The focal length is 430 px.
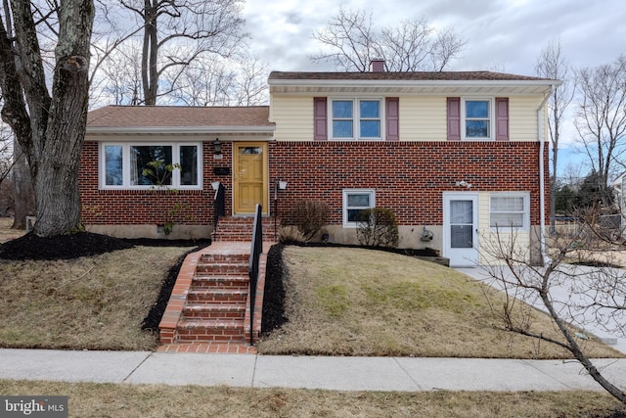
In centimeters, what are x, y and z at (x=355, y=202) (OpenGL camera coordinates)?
(119, 19, -1200)

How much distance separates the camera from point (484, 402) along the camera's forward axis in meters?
3.88

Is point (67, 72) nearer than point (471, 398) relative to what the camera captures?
No

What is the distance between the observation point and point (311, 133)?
11.9 m

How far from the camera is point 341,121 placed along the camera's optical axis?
1198 centimetres

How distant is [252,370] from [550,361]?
3.55 metres

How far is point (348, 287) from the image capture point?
7.11m

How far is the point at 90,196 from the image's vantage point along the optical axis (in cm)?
1146

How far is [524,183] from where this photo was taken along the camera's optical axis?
12.1 m

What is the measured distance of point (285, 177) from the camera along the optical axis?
38.6ft

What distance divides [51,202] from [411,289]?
263 inches

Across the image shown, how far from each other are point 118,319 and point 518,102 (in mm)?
11422

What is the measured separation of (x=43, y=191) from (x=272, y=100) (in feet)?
20.2

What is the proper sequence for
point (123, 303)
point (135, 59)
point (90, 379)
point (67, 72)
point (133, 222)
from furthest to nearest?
point (135, 59), point (133, 222), point (67, 72), point (123, 303), point (90, 379)

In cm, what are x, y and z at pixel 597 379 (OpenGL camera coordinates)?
(235, -141, -356)

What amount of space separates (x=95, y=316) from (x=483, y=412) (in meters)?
5.08

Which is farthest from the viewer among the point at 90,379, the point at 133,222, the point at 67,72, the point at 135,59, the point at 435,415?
the point at 135,59

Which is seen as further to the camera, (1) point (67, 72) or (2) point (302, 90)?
(2) point (302, 90)

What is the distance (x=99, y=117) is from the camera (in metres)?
12.2

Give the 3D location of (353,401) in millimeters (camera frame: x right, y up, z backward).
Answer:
(362, -1720, -3838)

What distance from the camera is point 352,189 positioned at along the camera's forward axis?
11.9 metres

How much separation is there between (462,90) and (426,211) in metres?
3.47

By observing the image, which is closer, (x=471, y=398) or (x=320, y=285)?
(x=471, y=398)
